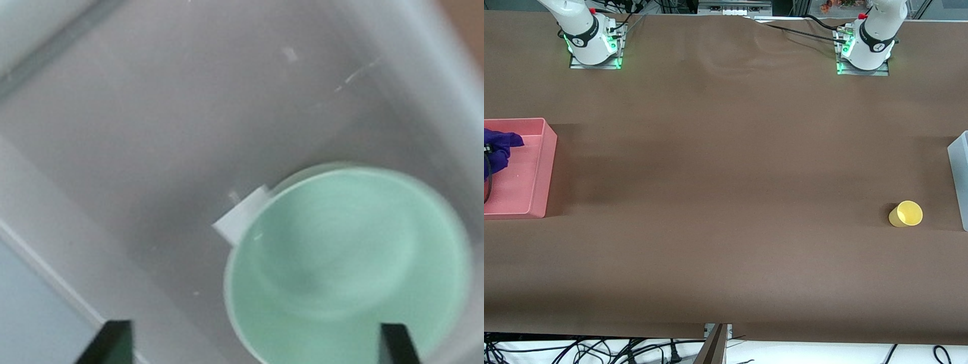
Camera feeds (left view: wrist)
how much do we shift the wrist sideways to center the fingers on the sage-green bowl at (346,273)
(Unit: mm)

41 right

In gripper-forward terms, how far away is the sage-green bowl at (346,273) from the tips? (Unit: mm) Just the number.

155

